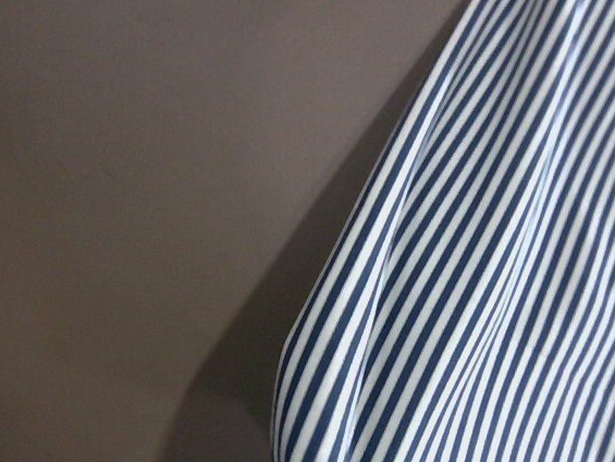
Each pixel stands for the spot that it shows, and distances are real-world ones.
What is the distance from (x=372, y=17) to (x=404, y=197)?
0.253 feet

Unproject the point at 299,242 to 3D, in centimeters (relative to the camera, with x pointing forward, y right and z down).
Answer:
(20.1, -0.3, 0.5)

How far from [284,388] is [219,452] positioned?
0.040 m

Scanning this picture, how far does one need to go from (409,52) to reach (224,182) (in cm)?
9.4

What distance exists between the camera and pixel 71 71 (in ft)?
0.666

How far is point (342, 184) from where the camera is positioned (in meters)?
0.204

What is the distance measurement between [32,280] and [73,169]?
0.046 metres

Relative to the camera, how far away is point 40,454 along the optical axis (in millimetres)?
185

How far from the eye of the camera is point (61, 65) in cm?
20.3

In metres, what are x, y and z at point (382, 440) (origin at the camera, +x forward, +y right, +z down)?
(0.184, 0.027, 0.076)

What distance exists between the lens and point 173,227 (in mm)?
198

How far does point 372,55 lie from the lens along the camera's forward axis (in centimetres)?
21.2

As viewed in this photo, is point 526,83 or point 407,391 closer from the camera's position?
point 407,391

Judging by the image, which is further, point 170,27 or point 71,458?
point 170,27

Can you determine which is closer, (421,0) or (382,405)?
(382,405)

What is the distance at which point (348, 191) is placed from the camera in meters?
0.204

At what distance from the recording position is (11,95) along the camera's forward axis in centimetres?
20.0

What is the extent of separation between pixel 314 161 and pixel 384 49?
0.056 metres

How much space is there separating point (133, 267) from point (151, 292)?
0.012 m

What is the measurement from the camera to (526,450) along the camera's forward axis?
19.7cm

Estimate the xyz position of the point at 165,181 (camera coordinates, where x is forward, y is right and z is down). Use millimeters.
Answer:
(200, -56, -20)
